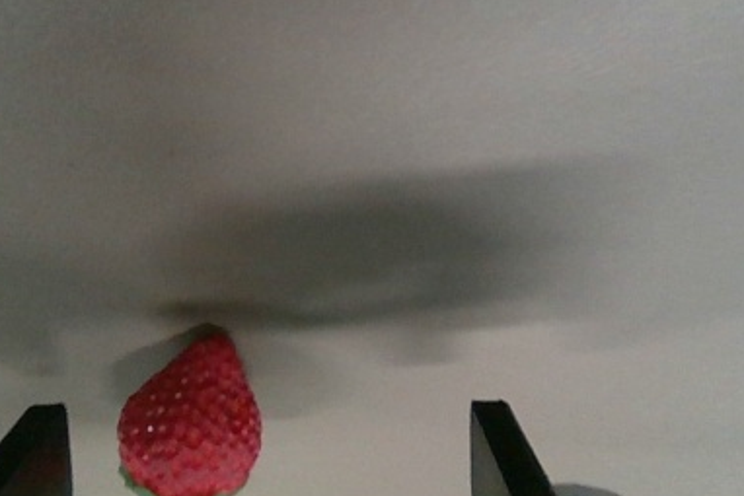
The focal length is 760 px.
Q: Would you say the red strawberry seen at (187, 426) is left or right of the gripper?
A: left
